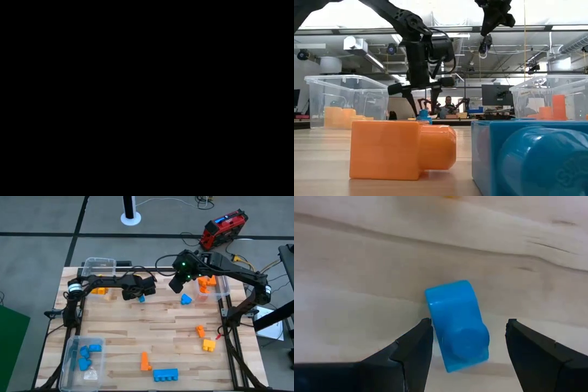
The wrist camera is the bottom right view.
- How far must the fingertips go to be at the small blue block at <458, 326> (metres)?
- Roughly 0.008 m
